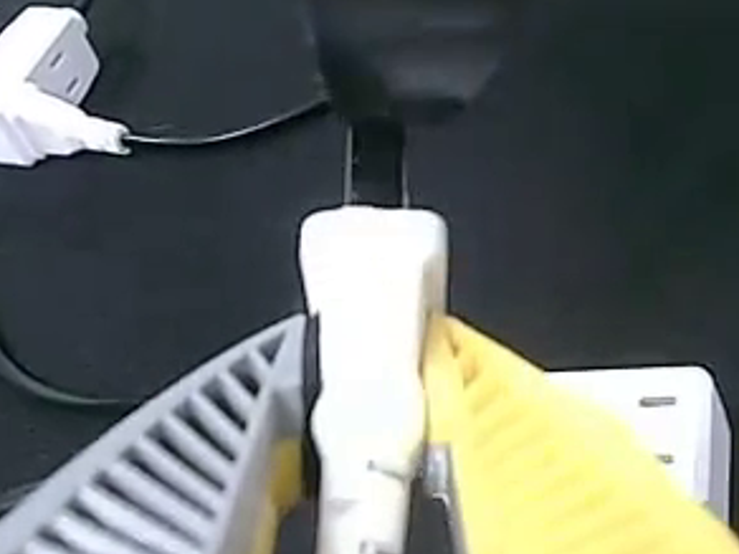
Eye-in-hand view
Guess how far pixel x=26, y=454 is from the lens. About 0.286 meters.
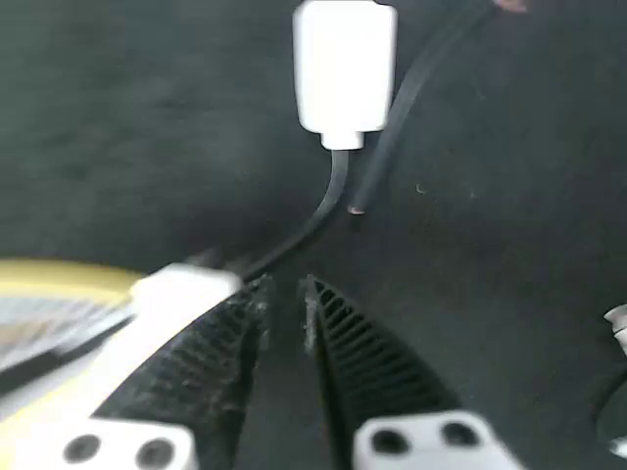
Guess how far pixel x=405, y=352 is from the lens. About 0.097 meters.
